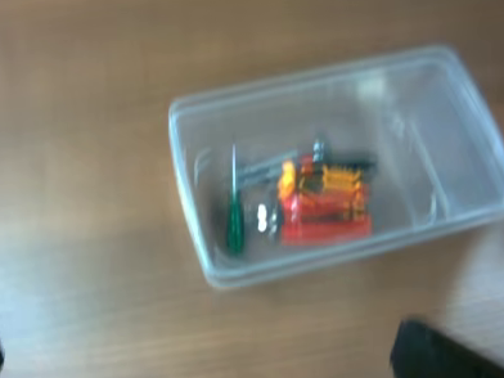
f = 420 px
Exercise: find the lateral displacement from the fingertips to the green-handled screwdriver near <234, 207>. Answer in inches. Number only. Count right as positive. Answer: 1.5
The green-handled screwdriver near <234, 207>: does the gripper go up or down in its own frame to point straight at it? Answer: down
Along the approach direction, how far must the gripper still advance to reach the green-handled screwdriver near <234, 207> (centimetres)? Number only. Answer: 35.2
